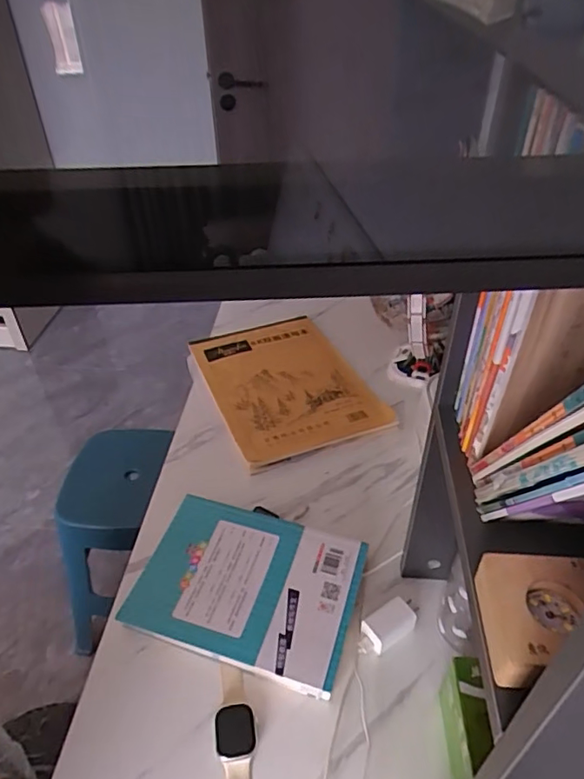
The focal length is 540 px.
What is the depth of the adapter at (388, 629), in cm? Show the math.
Edges: (368, 640), (412, 609)
True size ≈ 6.2 cm
Size in pixels = √((412 - 368)² + (640 - 609)²) = 54 px
Distance from the camera = focal length · true size / size in pixels = 540 · 6.2 / 54 = 62.0 cm
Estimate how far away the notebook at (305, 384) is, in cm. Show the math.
Edges: (242, 456), (392, 409)
True size ≈ 28.8 cm
Size in pixels = √((392 - 242)² + (456 - 409)²) = 157 px
Distance from the camera = focal length · true size / size in pixels = 540 · 28.8 / 157 = 99.1 cm
